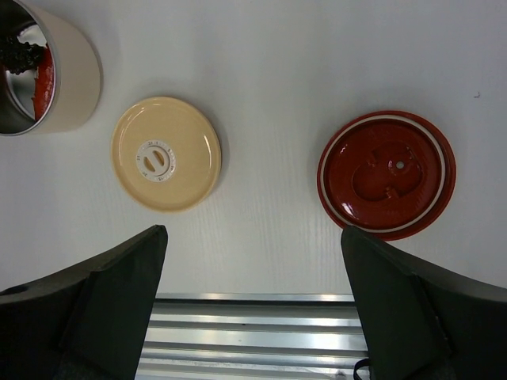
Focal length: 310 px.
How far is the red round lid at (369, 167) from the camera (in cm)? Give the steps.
Real size ≈ 11.7 cm
Endpoints: (323, 154), (452, 192)
Size in pixels = √((452 - 323)² + (192 - 154)²) = 134 px
Depth = focal length · real size / size in pixels = 310 · 11.7 / 134 = 27.1 cm
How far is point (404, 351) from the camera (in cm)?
8.8
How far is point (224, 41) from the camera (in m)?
0.283
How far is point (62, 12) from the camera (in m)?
0.301
